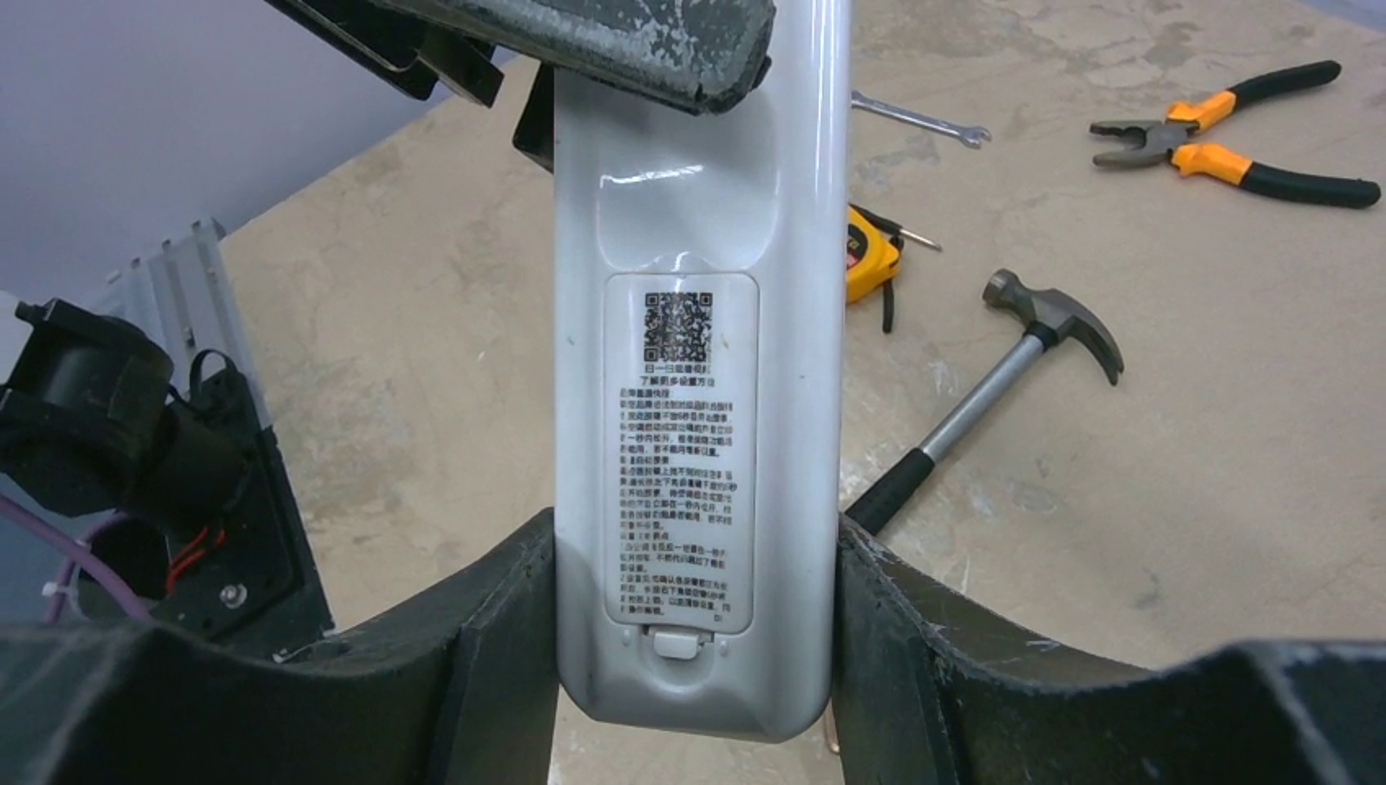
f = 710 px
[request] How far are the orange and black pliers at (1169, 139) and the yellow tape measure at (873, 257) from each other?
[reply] approx. 18.7 cm
